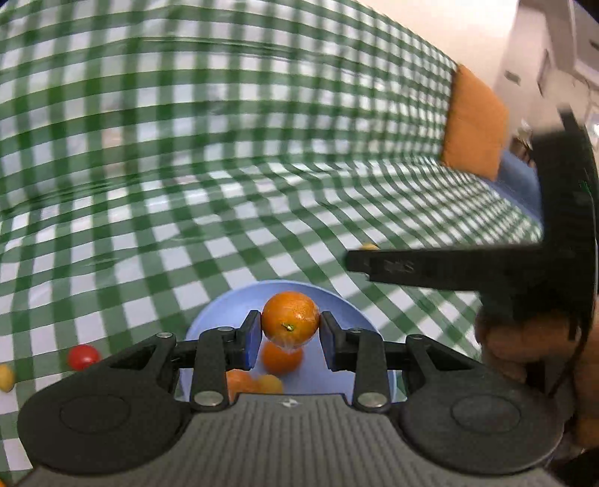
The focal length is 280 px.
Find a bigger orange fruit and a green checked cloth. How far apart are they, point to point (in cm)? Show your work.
Bigger orange fruit: pixel (290, 315), depth ≈ 13.4 cm
Green checked cloth: pixel (188, 151), depth ≈ 44.6 cm
Gap in the image plane ≈ 27.7 cm
Depth gap = 44.6 - 13.4 = 31.2 cm
Total distance = √(gap in the image plane² + depth gap²) = √(27.7² + 31.2²) = 41.7 cm
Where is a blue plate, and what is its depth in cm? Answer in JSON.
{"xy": [229, 310], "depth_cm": 27.4}
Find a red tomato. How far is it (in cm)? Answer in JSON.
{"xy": [82, 356], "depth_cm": 18.5}
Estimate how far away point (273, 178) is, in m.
0.504
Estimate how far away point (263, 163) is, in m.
0.544
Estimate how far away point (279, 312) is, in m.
0.136
